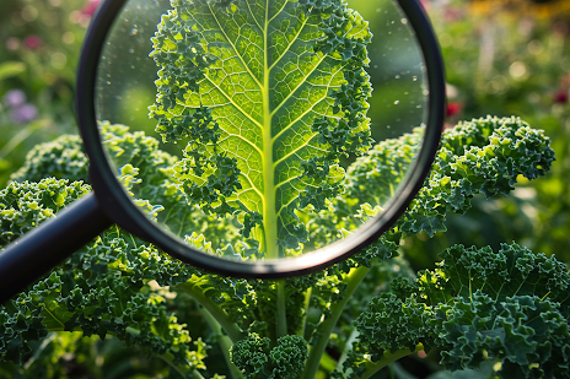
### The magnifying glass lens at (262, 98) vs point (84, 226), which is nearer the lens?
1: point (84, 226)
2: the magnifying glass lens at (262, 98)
1

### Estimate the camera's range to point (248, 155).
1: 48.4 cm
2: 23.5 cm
2

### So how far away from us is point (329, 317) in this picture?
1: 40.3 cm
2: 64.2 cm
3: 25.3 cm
3

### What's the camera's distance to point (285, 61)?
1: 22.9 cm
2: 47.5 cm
1

